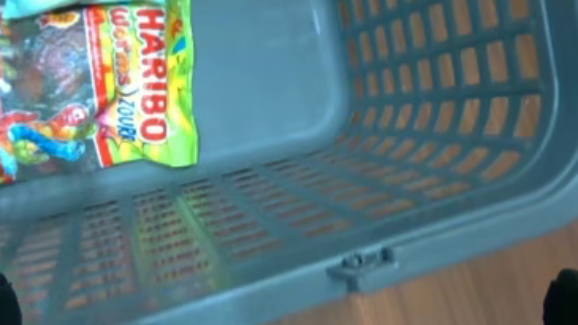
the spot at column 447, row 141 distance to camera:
341 mm
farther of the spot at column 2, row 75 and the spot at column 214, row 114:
the spot at column 214, row 114
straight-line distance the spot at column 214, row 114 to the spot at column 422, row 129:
173 mm
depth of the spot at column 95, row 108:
383 mm
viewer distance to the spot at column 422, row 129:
370 mm
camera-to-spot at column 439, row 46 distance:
354 mm
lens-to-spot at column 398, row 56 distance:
397 mm
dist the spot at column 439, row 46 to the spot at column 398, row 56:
47 mm
